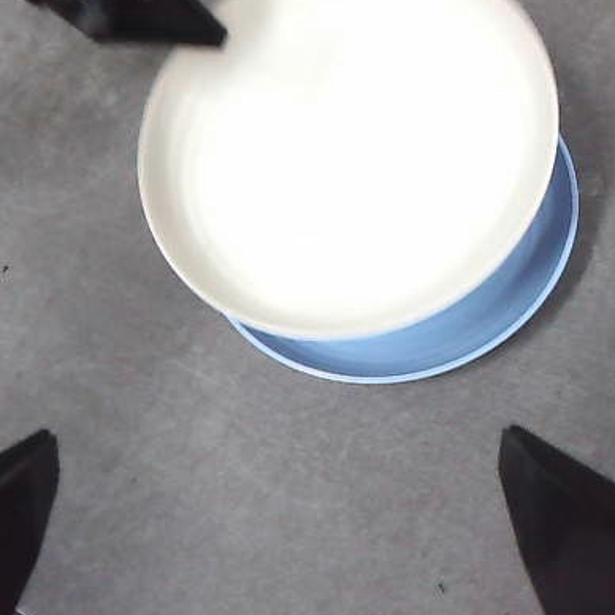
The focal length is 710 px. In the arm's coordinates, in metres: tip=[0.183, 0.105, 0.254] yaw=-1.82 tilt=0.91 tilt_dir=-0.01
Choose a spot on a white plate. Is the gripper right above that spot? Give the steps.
White plate: pixel (346, 167)
Going straight down, the gripper lands at: (427, 589)
Error right in the picture ≈ -0.019 m
Error up in the picture ≈ 0.200 m
Picture right, in the arm's axes = (cos(yaw), sin(yaw)) = (cos(-1.82), sin(-1.82)) = (-0.247, -0.969)
Picture up, in the arm's axes = (-sin(yaw), cos(yaw)) = (0.969, -0.247)
Move = error right · picture right + error up · picture up = -0.019 · (-0.247, -0.969) + 0.200 · (0.969, -0.247) = (0.198, -0.031) m
New position = tip + move = (0.183, 0.105) + (0.198, -0.031) = (0.381, 0.074) m
Distance to move = √(0.198² + (-0.031)²) = 0.200 m
Lined up (within 0.02 m)? 0.200 ≥ 0.02, so no
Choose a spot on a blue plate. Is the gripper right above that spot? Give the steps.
Blue plate: pixel (465, 330)
Going straight down, the gripper lands at: (427, 589)
Error right in the picture ≈ 0.031 m
Error up in the picture ≈ 0.115 m
Picture right, in the arm's axes = (cos(yaw), sin(yaw)) = (cos(-1.82), sin(-1.82)) = (-0.247, -0.969)
Picture up, in the arm's axes = (-sin(yaw), cos(yaw)) = (0.969, -0.247)
Move = error right · picture right + error up · picture up = 0.031 · (-0.247, -0.969) + 0.115 · (0.969, -0.247) = (0.104, -0.058) m
New position = tip + move = (0.183, 0.105) + (0.104, -0.058) = (0.287, 0.047) m
Distance to move = √(0.104² + (-0.058)²) = 0.119 m
Lined up (within 0.02 m)? 0.119 ≥ 0.02, so no
